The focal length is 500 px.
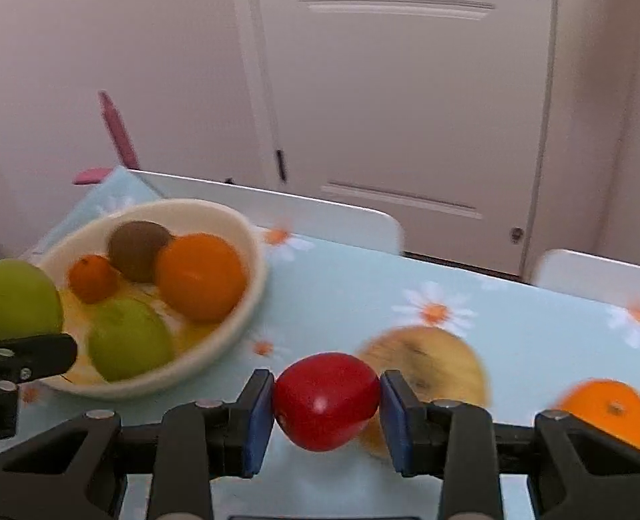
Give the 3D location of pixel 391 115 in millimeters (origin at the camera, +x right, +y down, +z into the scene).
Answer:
(186, -379, 1256)

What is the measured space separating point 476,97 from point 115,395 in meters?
1.089

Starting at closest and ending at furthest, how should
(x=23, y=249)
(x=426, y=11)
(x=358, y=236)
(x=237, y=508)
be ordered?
(x=237, y=508), (x=358, y=236), (x=23, y=249), (x=426, y=11)

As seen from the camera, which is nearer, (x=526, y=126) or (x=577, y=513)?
(x=577, y=513)

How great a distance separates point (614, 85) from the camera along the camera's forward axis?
3.055ft

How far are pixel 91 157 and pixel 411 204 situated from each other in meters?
0.873

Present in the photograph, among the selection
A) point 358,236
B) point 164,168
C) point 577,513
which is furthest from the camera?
point 164,168

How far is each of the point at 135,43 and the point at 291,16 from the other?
43.3cm

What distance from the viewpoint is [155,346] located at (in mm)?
278

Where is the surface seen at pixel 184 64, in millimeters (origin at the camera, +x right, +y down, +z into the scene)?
(-331, -479, 1123)

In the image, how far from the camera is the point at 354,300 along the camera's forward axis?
13.63 inches

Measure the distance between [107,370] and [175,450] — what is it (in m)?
0.219

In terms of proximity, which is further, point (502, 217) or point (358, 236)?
point (502, 217)

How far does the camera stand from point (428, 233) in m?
1.451

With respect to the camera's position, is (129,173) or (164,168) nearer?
(129,173)

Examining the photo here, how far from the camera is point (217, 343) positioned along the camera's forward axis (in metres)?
0.284

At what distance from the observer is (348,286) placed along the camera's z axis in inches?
14.07

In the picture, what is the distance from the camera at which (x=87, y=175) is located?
0.641 metres

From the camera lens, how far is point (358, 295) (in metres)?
0.350

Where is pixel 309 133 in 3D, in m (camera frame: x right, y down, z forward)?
(-0.029, -0.365, 1.409)

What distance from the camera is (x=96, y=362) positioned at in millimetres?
271

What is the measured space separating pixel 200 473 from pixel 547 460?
0.191ft

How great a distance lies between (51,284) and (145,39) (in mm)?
970
